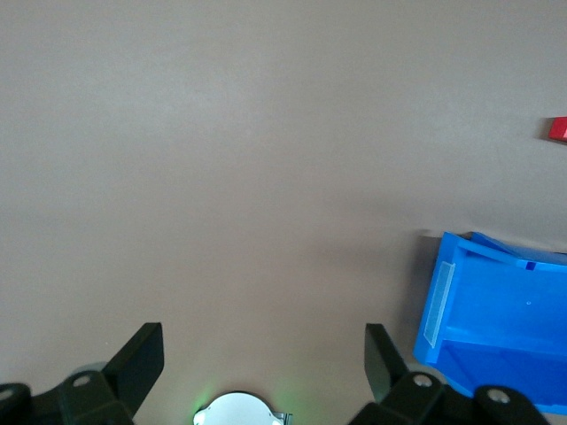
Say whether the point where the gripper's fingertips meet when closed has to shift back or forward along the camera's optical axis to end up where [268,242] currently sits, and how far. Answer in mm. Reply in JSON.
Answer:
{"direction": "forward", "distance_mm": 415}

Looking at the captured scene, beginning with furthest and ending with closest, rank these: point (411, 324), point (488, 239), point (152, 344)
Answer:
point (411, 324), point (488, 239), point (152, 344)

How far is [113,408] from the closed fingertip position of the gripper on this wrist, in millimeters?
86

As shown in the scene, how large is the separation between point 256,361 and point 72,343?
0.344 meters

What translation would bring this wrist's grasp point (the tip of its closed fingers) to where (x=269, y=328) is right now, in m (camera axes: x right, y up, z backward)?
(-0.019, -0.137, -0.446)

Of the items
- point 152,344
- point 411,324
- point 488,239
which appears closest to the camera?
point 152,344

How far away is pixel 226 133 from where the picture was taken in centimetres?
54.8

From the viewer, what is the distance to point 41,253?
0.598 m

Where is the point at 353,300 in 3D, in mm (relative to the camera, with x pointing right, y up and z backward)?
(118, -146, -595)

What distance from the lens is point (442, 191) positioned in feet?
1.817

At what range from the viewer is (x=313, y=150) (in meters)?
0.548

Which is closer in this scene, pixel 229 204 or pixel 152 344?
pixel 152 344

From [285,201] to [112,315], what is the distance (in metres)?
0.377

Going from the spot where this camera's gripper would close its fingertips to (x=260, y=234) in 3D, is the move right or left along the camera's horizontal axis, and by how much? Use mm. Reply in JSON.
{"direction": "left", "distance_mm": 33}

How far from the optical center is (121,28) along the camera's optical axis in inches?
20.61

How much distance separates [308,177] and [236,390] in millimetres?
415

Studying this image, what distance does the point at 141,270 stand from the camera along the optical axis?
0.598m

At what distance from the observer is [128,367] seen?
0.119m

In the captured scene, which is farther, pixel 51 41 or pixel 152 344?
pixel 51 41

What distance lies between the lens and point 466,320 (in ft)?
1.944

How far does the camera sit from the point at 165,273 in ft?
1.960

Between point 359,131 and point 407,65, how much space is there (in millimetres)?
121

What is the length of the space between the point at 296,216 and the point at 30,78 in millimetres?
479

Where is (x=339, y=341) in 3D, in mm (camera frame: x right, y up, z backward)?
(96, -223, -611)

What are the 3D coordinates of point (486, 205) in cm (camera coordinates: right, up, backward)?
(32.7, 1.7, -55.6)

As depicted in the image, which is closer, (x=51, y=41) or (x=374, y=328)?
(x=374, y=328)

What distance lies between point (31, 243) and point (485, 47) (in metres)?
0.808
